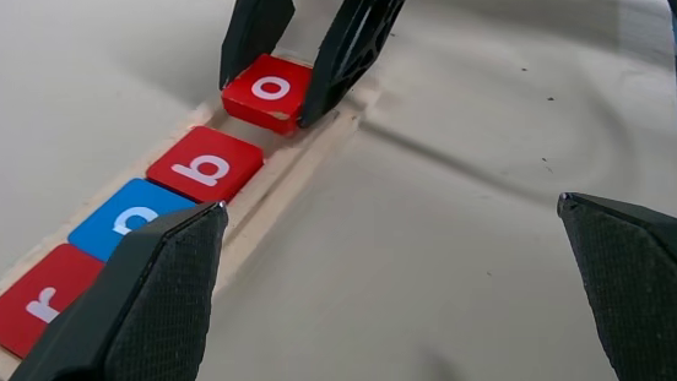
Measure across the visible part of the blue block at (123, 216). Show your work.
Actual size ~ 3.3 cm
Opposite edges: (76, 246), (167, 190)
Apparent size = sqrt((167 - 76)**2 + (246 - 190)**2) = 107 px
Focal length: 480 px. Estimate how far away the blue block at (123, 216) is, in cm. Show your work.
Distance from the camera = focal length * actual size / apparent size = 480 * 3.3 / 107 = 14.8 cm
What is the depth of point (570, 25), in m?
0.281
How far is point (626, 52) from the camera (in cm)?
26.5
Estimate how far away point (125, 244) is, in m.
0.076
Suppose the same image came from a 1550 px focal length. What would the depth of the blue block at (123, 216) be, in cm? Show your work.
Distance from the camera = focal length * actual size / apparent size = 1550 * 3.3 / 107 = 47.8 cm
